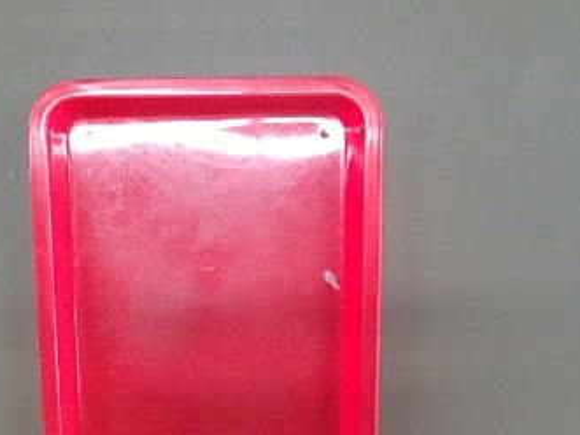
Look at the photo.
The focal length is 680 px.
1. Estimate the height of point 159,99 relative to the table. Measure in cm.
2 cm
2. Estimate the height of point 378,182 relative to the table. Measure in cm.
2 cm
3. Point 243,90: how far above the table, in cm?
3 cm
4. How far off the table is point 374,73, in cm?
0 cm
